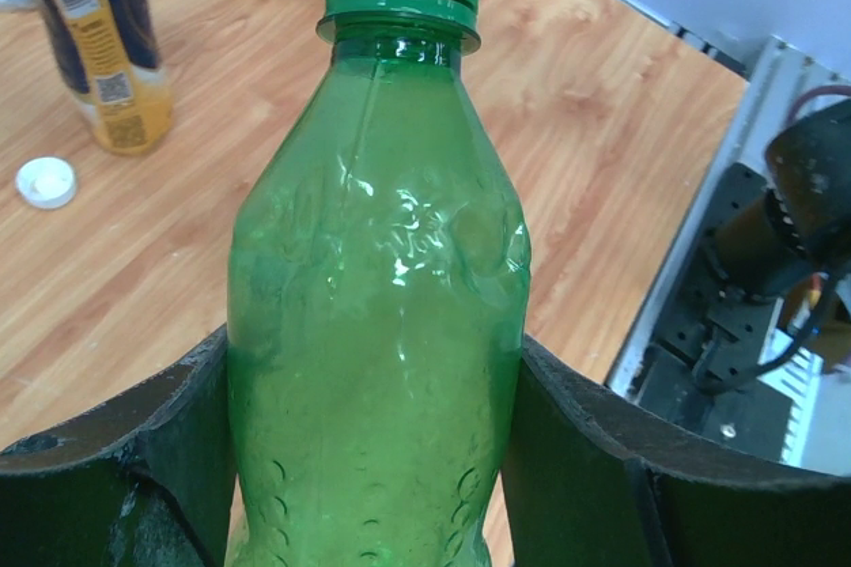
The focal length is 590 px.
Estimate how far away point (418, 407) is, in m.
0.098
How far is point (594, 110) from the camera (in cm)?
49.0
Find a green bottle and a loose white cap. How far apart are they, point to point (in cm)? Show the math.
Green bottle: pixel (378, 234), depth ≈ 9.5 cm
Loose white cap: pixel (48, 182), depth ≈ 34.6 cm
Offset in the image plane ≈ 20.2 cm
Depth offset = 34.6 - 9.5 = 25.1 cm
Total distance = sqrt(offset in the image plane^2 + depth offset^2) = sqrt(20.2^2 + 25.1^2) = 32.2 cm
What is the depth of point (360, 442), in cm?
9.8
